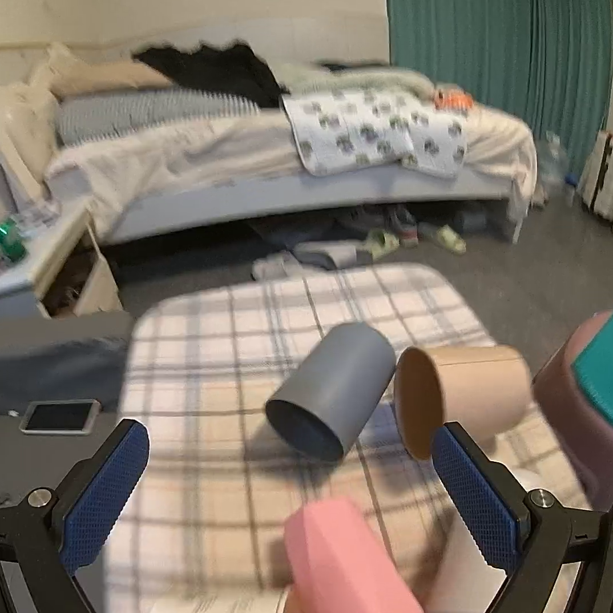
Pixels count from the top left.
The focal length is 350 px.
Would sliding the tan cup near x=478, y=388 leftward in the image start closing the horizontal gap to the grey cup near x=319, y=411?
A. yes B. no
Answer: A. yes
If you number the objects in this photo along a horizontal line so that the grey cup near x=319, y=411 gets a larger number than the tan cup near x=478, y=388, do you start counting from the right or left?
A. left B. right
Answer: B. right
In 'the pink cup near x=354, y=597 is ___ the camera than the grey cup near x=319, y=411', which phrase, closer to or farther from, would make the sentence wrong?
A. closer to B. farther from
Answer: B. farther from
